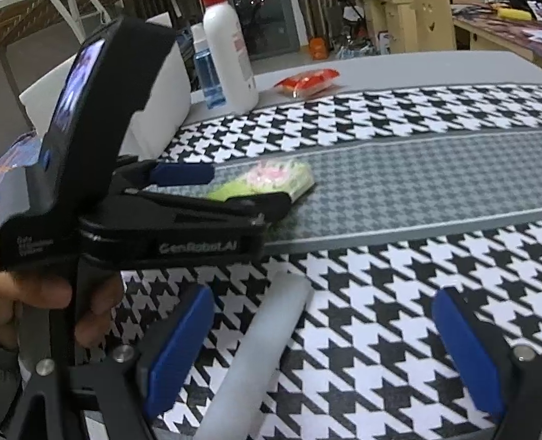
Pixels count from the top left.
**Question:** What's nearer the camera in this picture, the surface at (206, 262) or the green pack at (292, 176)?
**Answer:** surface at (206, 262)

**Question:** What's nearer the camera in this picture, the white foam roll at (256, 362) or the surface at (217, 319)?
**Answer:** white foam roll at (256, 362)

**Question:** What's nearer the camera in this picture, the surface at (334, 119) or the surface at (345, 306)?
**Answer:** surface at (345, 306)

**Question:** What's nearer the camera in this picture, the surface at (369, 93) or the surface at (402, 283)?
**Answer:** surface at (402, 283)

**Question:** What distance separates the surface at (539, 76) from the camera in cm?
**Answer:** 29.3

